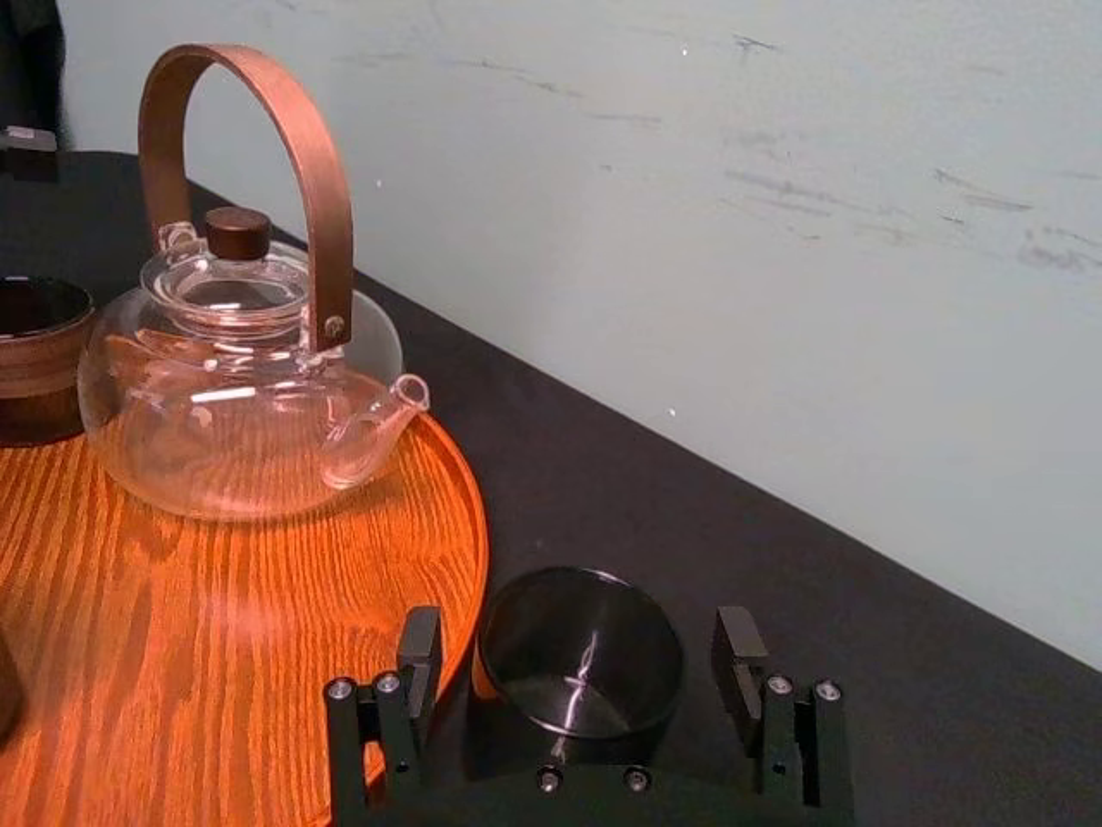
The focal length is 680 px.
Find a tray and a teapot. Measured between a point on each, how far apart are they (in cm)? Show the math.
Tray: at (178, 645), depth ≈ 24.8 cm
Teapot: at (235, 404), depth ≈ 27.4 cm
Gap across the image ≈ 9.0 cm
Depth gap = 27.4 - 24.8 = 2.6 cm
Distance = √(gap across the image² + depth gap²) = √(9.0² + 2.6²) = 9.4 cm
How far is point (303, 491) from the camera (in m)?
0.292
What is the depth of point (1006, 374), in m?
0.317
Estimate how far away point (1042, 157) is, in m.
0.283
